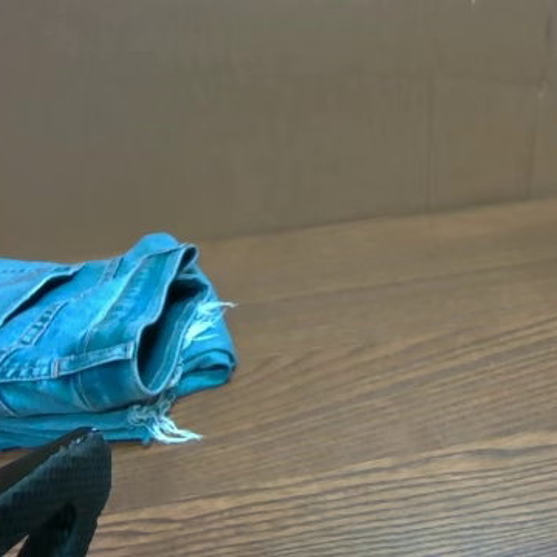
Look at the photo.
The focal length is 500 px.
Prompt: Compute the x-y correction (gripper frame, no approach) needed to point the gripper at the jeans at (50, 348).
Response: left: 19 centimeters, then down: 11 centimeters

